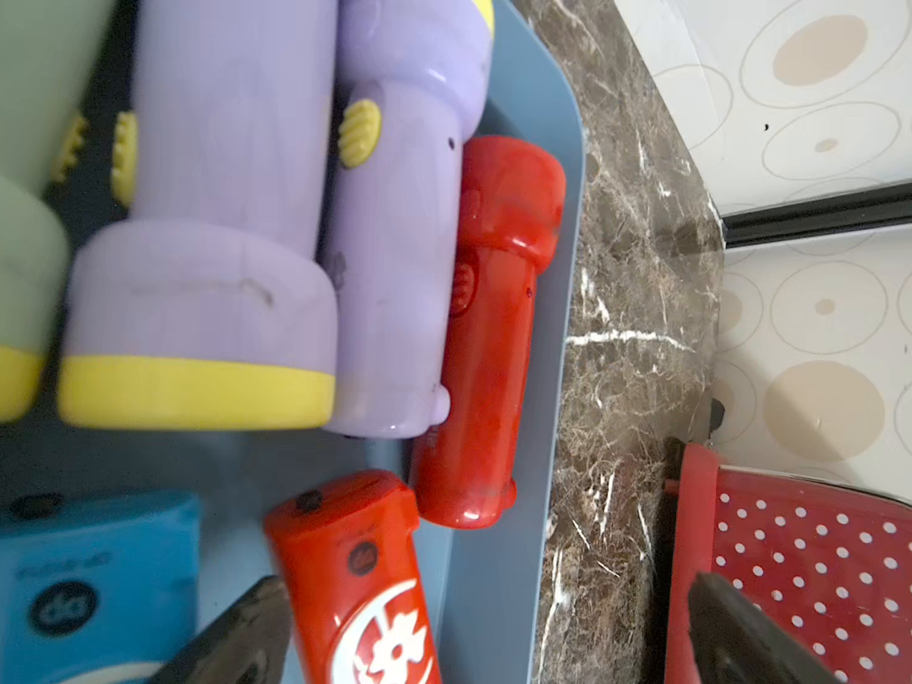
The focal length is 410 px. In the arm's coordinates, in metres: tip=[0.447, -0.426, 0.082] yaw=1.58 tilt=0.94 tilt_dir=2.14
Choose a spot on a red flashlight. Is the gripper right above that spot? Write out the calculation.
Red flashlight: pixel (514, 179)
Going straight down, the gripper lands at: (412, 560)
Error right in the image ≈ 0.036 m
Error up in the image ≈ 0.107 m
Image right, in the arm's axes = (cos(yaw), sin(yaw)) = (cos(1.58), sin(1.58)) = (-0.009, 1.000)
Image up, in the arm's axes = (-sin(yaw), cos(yaw)) = (-1.000, -0.009)
Move = error right × image right + error up × image up = 0.036 × (-0.009, 1.000) + 0.107 × (-1.000, -0.009) = (-0.107, 0.035) m
Target = tip + move = (0.447, -0.426) + (-0.107, 0.035) = (0.340, -0.391) m
Distance to move = √((-0.107)² + 0.035²) = 0.113 m
Lined up (within 0.02 m)? 0.113 ≥ 0.02, so no
